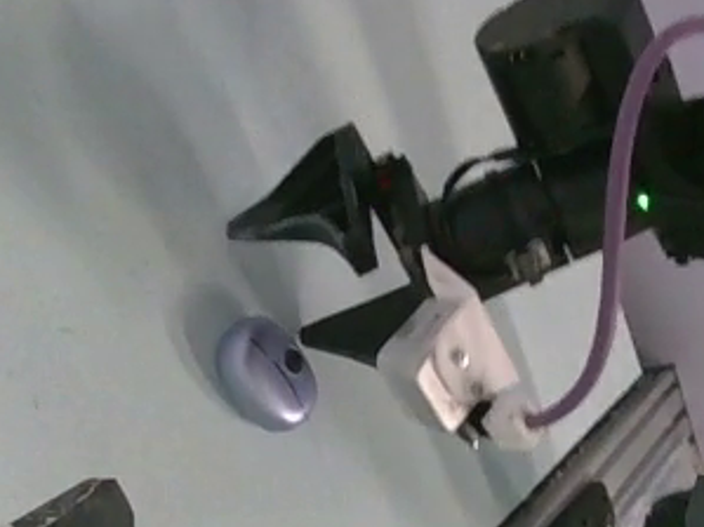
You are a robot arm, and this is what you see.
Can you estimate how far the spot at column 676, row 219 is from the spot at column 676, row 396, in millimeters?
Roughly 567 millimeters.
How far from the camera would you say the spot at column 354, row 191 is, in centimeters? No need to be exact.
Roughly 48 centimeters.
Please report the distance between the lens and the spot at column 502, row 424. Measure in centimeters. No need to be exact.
Roughly 43 centimeters.
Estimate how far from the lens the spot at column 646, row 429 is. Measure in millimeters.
Roughly 893 millimeters.
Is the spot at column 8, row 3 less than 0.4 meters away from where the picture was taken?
No.
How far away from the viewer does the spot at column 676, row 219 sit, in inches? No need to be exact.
Roughly 17 inches.
